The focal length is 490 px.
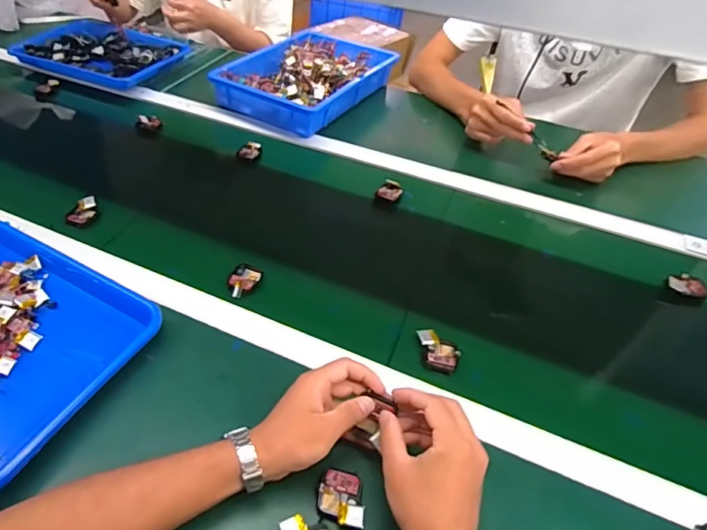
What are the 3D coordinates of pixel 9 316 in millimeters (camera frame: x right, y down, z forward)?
(-382, 58, 494)

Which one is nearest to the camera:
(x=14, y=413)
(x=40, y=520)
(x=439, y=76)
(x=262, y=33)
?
(x=40, y=520)

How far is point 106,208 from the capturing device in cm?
67.2

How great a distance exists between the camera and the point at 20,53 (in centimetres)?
93.1

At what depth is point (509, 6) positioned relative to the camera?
1.031 ft

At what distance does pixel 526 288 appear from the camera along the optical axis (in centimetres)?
125.7

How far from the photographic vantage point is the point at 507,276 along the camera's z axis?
4.150 feet

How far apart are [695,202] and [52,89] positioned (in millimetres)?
1211

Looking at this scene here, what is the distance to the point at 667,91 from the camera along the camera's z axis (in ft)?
3.64

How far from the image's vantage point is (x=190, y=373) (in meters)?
0.50

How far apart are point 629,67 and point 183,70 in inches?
34.40

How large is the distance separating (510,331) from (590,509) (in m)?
0.82

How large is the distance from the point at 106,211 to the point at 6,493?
0.40 metres

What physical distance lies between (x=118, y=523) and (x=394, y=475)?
214 mm

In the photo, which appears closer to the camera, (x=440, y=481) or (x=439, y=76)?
(x=440, y=481)

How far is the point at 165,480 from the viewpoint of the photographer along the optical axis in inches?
14.56

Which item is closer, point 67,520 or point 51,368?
point 67,520

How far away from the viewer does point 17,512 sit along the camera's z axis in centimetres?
33.0

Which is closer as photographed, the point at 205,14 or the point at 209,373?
the point at 209,373

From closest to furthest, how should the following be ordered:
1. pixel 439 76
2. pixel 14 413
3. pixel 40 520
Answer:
pixel 40 520 → pixel 14 413 → pixel 439 76

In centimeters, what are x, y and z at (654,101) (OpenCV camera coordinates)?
(60.4, -33.7, 113.9)

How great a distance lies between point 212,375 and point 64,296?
8.57 inches

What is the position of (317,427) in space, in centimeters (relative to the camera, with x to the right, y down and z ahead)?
(-3.3, 13.8, 41.9)
